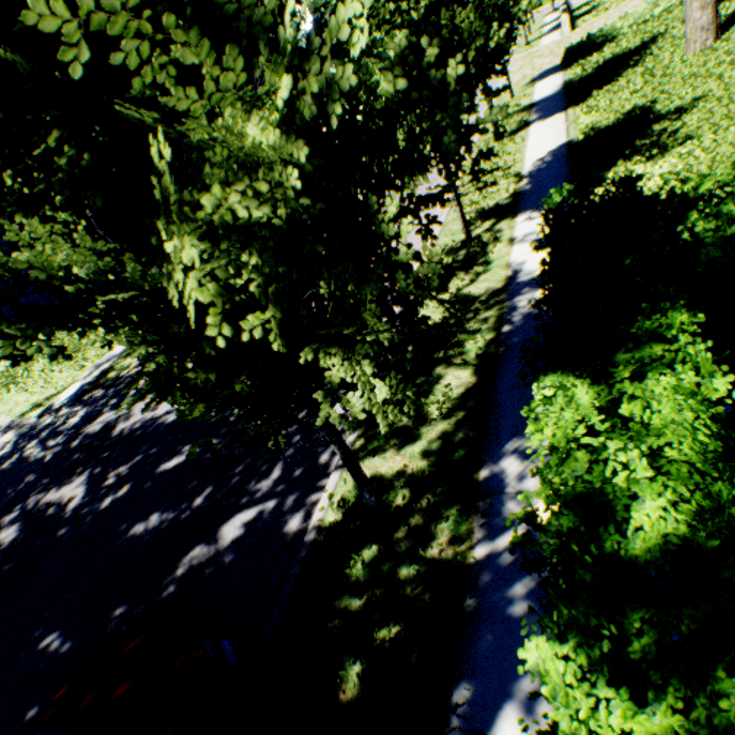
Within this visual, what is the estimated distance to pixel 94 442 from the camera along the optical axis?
433 inches

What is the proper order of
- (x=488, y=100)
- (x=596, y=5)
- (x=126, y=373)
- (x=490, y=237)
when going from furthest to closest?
1. (x=596, y=5)
2. (x=126, y=373)
3. (x=490, y=237)
4. (x=488, y=100)

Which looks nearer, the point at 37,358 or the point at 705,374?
the point at 705,374

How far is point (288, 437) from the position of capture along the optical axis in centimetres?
775

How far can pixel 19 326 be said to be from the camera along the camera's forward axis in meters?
3.16

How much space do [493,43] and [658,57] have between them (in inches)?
222

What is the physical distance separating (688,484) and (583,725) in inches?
57.0

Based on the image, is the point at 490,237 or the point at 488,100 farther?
the point at 490,237

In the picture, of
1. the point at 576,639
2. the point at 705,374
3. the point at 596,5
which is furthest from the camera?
the point at 596,5

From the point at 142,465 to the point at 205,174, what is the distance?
830 centimetres

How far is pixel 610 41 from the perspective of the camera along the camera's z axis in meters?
21.9

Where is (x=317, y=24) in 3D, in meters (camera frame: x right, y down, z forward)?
(-0.28, -1.96, 2.81)

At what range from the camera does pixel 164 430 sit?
992cm

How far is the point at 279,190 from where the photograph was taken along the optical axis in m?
2.35

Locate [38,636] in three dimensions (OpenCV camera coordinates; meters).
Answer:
(-4.64, 3.81, 6.34)

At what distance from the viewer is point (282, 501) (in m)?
6.52

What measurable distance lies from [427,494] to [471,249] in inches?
264

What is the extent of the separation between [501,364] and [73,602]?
7147 millimetres

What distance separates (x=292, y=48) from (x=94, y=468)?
1019 cm

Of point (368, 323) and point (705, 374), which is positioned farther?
point (705, 374)

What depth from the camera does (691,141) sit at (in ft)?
32.1

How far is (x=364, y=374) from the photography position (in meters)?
3.05

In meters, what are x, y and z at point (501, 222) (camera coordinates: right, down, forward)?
(3.08, -3.27, 10.95)
